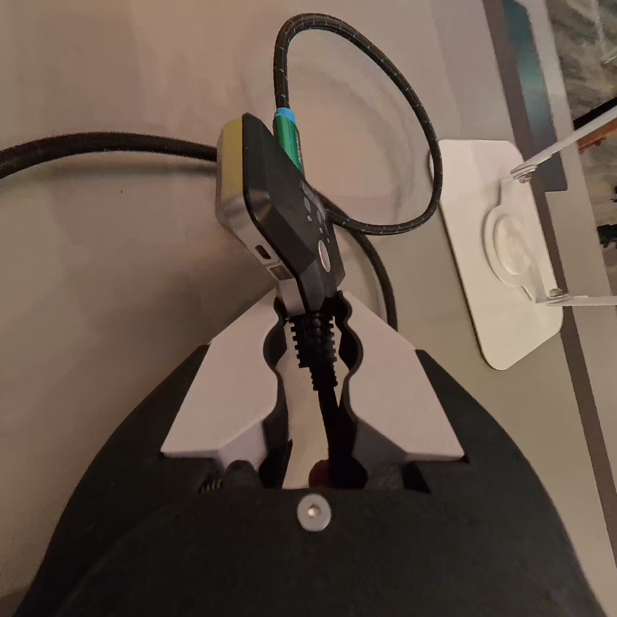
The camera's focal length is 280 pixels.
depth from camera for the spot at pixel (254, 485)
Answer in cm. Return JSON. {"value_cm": 5.5}
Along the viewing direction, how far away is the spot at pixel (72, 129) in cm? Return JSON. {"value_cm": 14.2}
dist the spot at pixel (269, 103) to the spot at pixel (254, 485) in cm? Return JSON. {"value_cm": 22.1}
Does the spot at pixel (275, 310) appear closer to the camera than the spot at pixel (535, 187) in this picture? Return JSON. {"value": true}
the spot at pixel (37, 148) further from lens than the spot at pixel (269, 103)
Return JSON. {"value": false}
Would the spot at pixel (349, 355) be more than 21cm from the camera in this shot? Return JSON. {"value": false}
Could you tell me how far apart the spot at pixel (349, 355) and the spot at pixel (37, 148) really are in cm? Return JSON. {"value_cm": 15.5}
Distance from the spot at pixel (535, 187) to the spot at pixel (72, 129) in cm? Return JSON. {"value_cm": 45.1}
